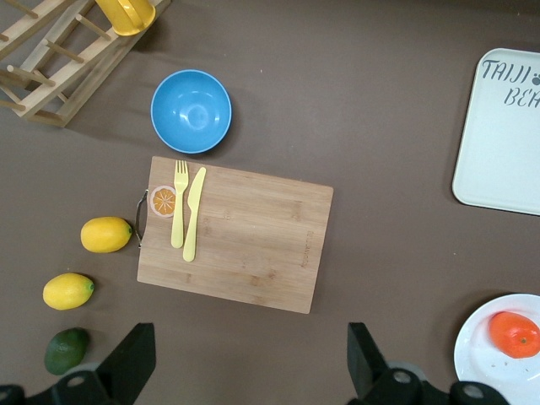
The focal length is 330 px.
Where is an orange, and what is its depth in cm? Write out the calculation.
Position in the image: (164, 194)
Edges: (162, 186), (162, 216)
Apparent size = 216 - 186 = 30 px
Physical size ≈ 5.5 cm
Depth = focal length * physical size / apparent size = 330 * 5.5 / 30 = 60.5 cm
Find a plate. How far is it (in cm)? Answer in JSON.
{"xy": [478, 362], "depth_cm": 59.9}
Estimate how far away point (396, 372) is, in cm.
10.7
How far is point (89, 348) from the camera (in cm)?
64.0
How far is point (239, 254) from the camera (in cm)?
59.9
